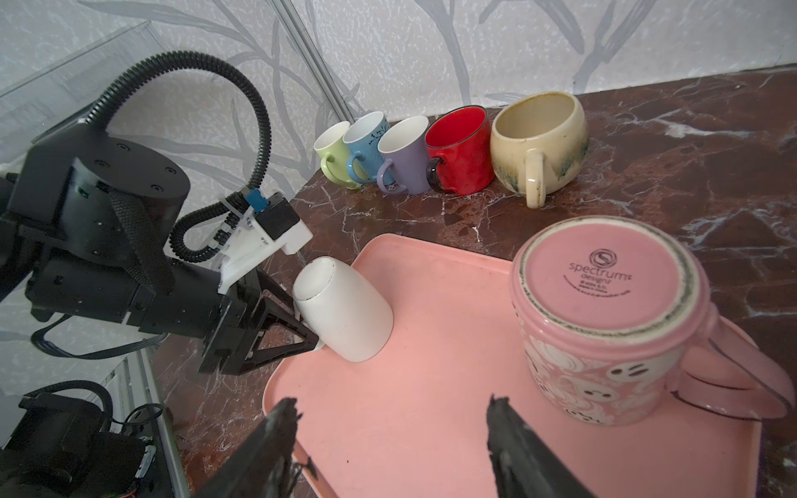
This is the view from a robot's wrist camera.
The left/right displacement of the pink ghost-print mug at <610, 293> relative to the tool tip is 112 mm right.
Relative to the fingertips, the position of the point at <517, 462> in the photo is lower.
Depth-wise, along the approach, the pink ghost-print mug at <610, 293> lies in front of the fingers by 57 mm.
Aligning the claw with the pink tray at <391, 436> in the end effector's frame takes 1 mm right and 171 mm down.
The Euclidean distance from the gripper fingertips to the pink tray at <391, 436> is 197 mm.
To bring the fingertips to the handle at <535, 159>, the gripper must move 146 mm right, 38 mm up and 230 mm forward.
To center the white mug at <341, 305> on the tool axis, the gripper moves 50 mm left and 85 mm down.
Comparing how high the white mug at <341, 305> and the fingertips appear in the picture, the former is higher.
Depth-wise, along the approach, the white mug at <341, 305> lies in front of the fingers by 168 mm.
